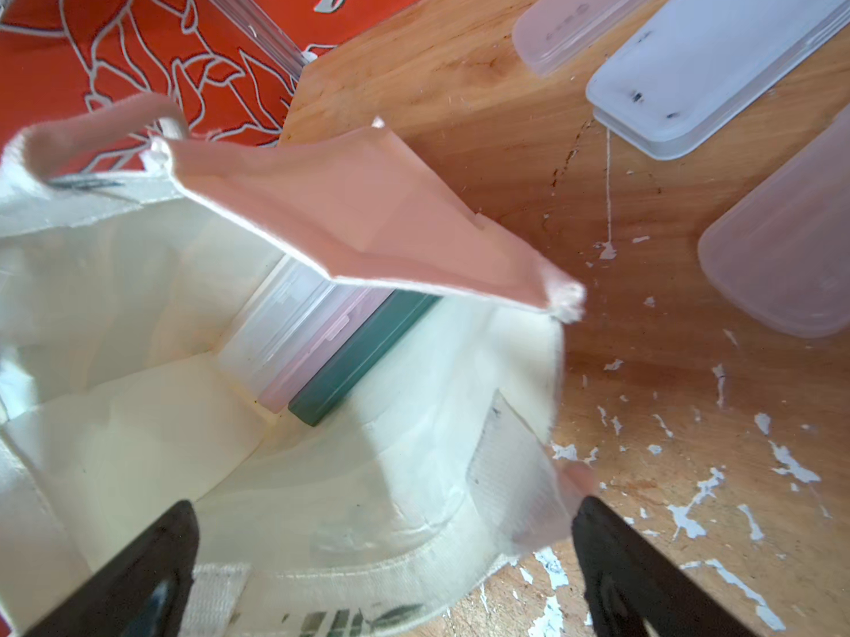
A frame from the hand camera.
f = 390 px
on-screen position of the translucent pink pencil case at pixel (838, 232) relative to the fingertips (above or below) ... above
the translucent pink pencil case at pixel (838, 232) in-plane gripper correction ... 8.8 inches to the right, 1.2 inches up
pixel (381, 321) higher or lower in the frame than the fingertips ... higher
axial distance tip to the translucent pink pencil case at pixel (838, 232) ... 4.9 inches
